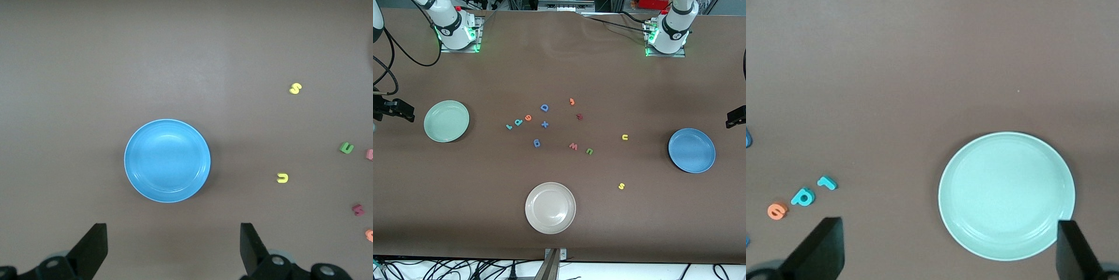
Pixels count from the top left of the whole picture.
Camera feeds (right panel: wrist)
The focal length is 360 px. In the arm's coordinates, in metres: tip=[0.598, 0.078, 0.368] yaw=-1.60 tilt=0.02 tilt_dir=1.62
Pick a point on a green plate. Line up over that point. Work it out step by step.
Green plate: pixel (1006, 197)
Spot straight below the gripper: (974, 106)
Offset right in the image ≈ 0.047 m
Offset up in the image ≈ -0.139 m
Image right, in the arm's axes = (cos(yaw), sin(yaw)) = (cos(-1.60), sin(-1.60)) = (-0.029, -1.000)
Image up, in the arm's axes = (-sin(yaw), cos(yaw)) = (1.000, -0.029)
Move = offset right × image right + offset up × image up = 0.047 × (-0.029, -1.000) + (-0.139) × (1.000, -0.029) = (-0.140, -0.043) m
New position = tip + move = (0.598, 0.078) + (-0.140, -0.043) = (0.458, 0.035) m
Length of the move = √((-0.140)² + (-0.043)²) = 0.146 m
Already lined up (within 0.02 m)? 0.146 ≥ 0.02, so no
